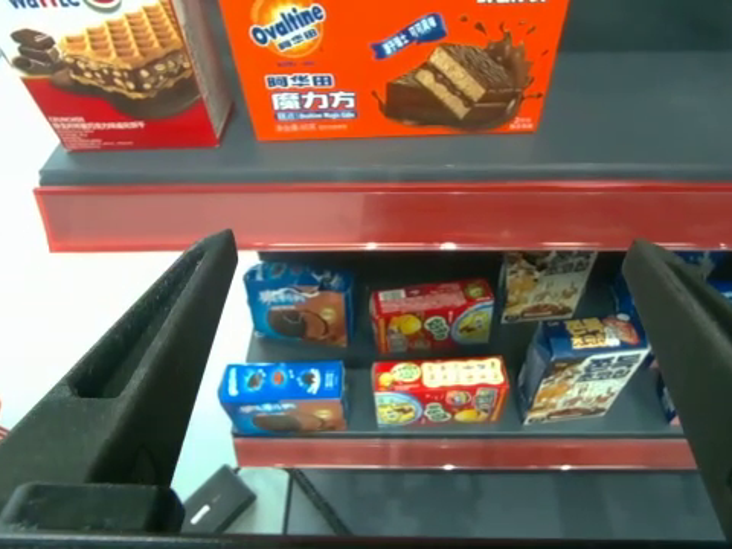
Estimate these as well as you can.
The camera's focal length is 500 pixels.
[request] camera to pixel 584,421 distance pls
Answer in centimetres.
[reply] 57.9 cm.
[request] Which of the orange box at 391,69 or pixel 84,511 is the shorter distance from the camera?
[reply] Pixel 84,511.
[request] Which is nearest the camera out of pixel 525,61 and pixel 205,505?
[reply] Pixel 525,61.
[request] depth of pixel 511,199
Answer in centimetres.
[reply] 27.6 cm.
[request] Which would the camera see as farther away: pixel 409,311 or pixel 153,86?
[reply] Pixel 409,311.
